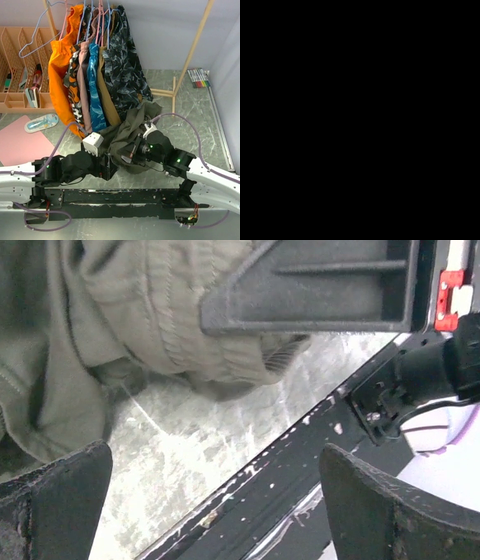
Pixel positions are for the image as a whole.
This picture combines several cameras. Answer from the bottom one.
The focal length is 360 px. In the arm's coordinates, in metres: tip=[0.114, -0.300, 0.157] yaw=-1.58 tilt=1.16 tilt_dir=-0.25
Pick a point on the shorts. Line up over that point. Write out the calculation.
Shorts: pixel (4, 316)
Spot straight below the gripper: (131, 465)
Error right in the picture ≈ -0.091 m
Error up in the picture ≈ 0.077 m
Picture right, in the arm's axes = (cos(yaw), sin(yaw)) = (cos(-1.58), sin(-1.58)) = (-0.009, -1.000)
Picture up, in the arm's axes = (-sin(yaw), cos(yaw)) = (1.000, -0.009)
Move = error right * picture right + error up * picture up = -0.091 * (-0.009, -1.000) + 0.077 * (1.000, -0.009) = (0.078, 0.090) m
New position = tip + move = (0.114, -0.300) + (0.078, 0.090) = (0.192, -0.210) m
Length of the move = sqrt(0.078^2 + 0.090^2) = 0.119 m
Already lined up (within 0.02 m)? 0.119 >= 0.02, so no
